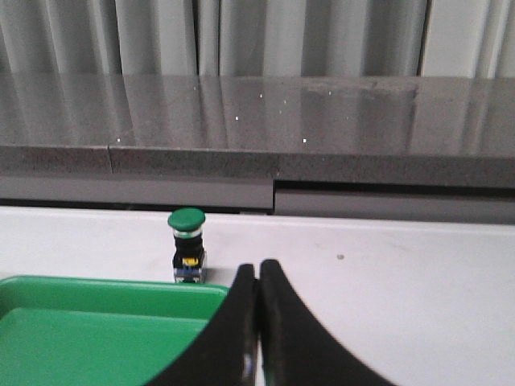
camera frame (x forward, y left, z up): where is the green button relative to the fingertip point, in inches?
(11.0, 2.8, -0.1)
